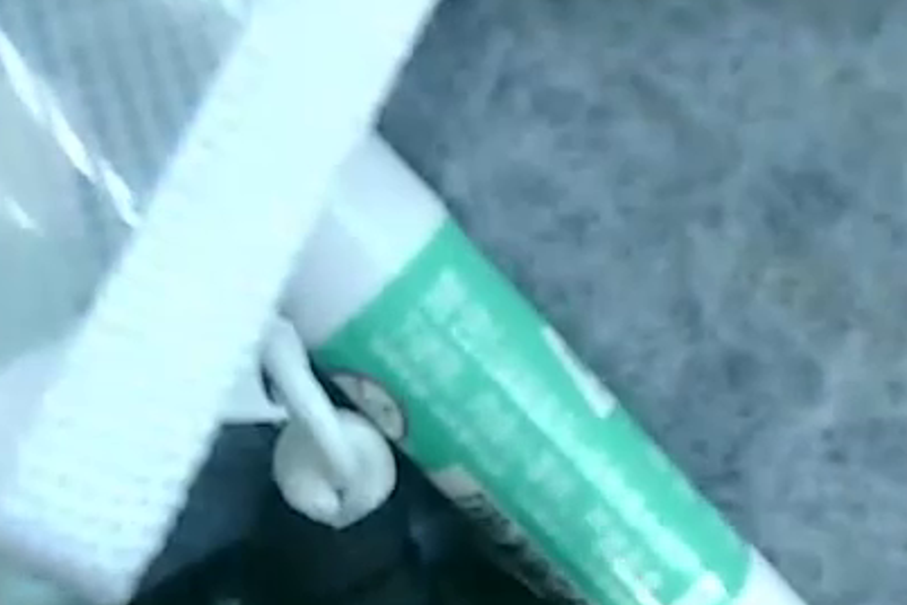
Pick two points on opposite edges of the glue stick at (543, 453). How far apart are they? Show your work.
True size ≈ 1.9 cm
Endpoints: (473, 518), (610, 394)
Apparent size = √((610 − 473)² + (518 − 394)²) = 185 px
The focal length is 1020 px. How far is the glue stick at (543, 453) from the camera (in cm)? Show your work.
Depth = focal length × true size ÷ apparent size = 1020 × 1.9 ÷ 185 = 10.5 cm
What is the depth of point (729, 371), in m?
0.12
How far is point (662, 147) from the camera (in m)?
0.11
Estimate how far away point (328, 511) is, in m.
0.10
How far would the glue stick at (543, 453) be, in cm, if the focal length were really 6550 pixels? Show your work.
Depth = focal length × true size ÷ apparent size = 6550 × 1.9 ÷ 185 = 67.3 cm
